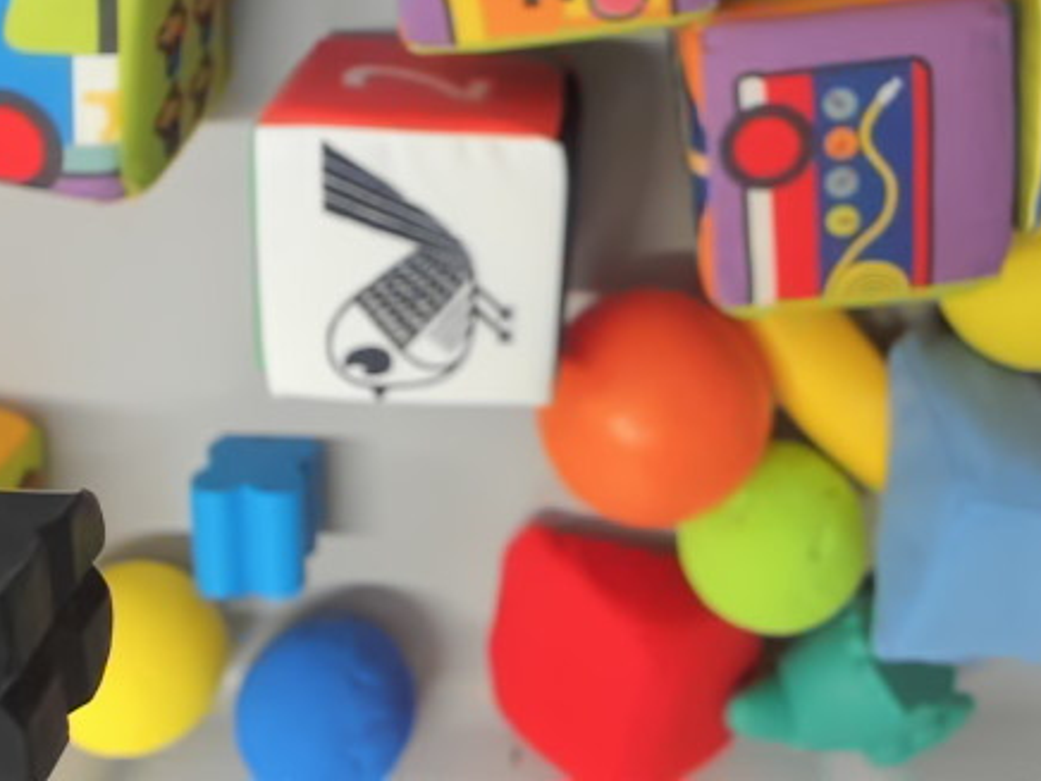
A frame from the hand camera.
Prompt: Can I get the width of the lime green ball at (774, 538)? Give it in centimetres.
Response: I'd put it at 6.0 cm.

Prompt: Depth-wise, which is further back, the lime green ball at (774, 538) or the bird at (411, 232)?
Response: I think the lime green ball.

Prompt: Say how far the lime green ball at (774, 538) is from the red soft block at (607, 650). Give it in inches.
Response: Looks like 2.7 in.

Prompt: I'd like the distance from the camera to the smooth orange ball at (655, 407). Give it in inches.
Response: About 13.5 in.

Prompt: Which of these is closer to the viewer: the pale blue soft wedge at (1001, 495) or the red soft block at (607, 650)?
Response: The pale blue soft wedge is nearer the lens.

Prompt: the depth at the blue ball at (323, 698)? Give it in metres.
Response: The depth is 0.404 m.

